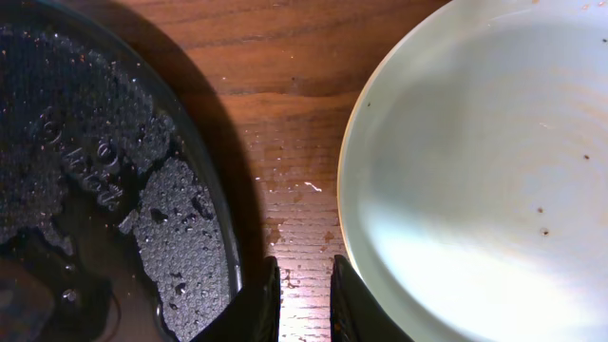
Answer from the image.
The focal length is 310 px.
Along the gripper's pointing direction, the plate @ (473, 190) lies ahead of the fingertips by 2.4 in.
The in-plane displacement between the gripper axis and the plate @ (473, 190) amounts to 3.3 in to the right and 0.0 in up.
